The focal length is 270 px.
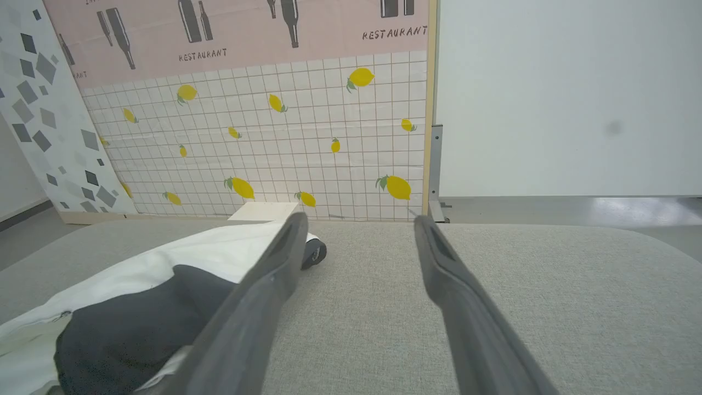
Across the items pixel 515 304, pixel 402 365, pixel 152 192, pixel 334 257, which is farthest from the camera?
pixel 152 192

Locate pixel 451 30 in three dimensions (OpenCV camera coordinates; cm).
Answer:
(30.3, -48.3, 77.7)

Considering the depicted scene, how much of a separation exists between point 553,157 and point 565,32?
0.371 metres

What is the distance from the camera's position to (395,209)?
0.886 meters

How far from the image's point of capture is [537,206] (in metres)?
0.965

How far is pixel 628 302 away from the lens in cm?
25.4

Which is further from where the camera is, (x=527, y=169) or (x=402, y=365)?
(x=527, y=169)

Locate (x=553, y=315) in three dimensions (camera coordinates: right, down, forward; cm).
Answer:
(19.7, 11.4, 25.1)

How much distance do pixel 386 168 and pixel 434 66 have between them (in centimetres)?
30.2

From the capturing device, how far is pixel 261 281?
7.6 centimetres

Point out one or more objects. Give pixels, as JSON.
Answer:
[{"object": "garment", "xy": [136, 306]}]

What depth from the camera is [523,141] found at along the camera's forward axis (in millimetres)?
876

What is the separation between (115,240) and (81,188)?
1.030m

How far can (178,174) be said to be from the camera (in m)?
1.001

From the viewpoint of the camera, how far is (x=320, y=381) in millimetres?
209

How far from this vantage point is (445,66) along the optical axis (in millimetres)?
821

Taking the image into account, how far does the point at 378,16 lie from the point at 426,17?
0.388 ft

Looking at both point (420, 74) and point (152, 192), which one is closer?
point (420, 74)
